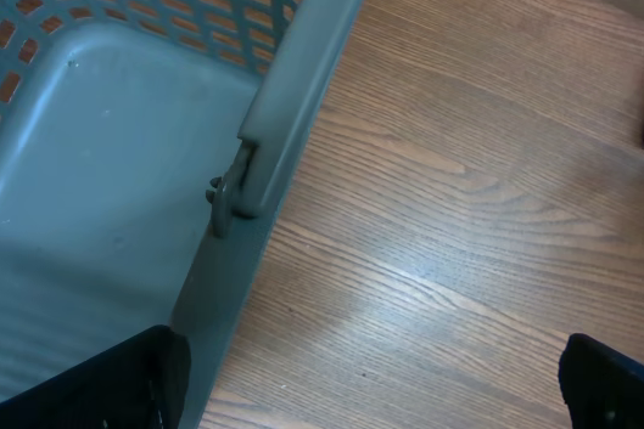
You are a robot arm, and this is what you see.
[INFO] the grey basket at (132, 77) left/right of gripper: left
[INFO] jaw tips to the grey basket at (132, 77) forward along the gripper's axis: 13 inches
